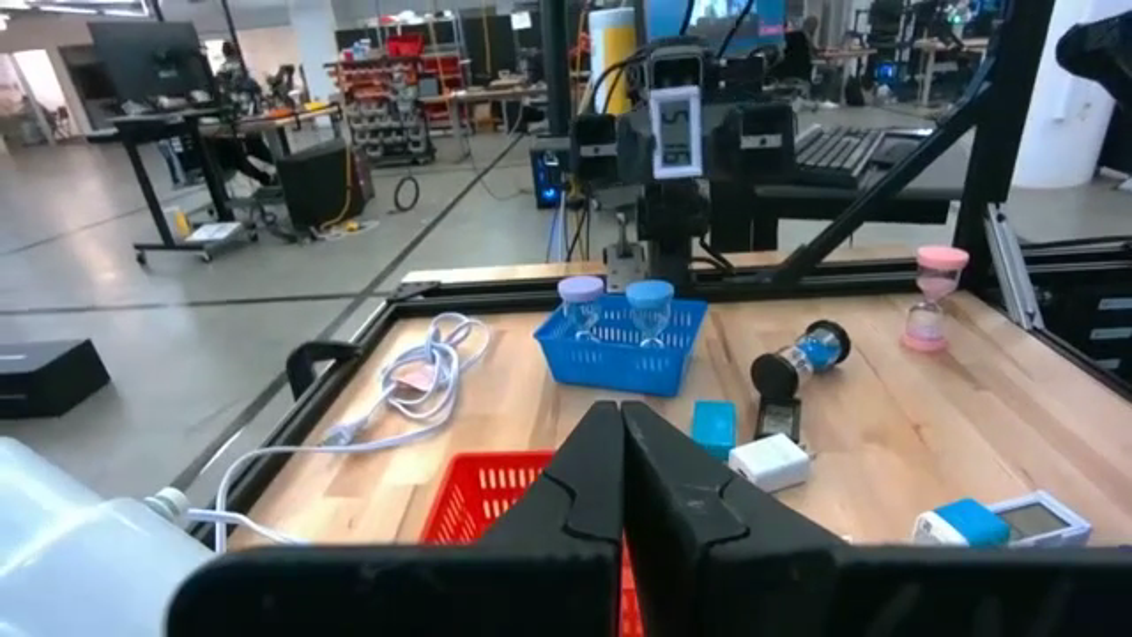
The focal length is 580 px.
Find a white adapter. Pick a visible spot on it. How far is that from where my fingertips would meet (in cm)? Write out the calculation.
Where the fingertips would meet: pixel (624, 424), depth: about 11.0 cm
White adapter: pixel (768, 460), depth: about 41.9 cm
Ahead = object depth - fingertip depth = 41.9 - 11.0 = 30.9 cm
Right of the fingertips: about 13.5 cm
Down from the fingertips: about 8.1 cm
Total distance = sqrt(ahead^2 + right^2 + down^2) = sqrt(30.9^2 + 13.5^2 + 8.1^2) = 34.7 cm
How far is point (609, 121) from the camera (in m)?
0.516
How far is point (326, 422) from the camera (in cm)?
55.0
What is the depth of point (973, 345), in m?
0.582
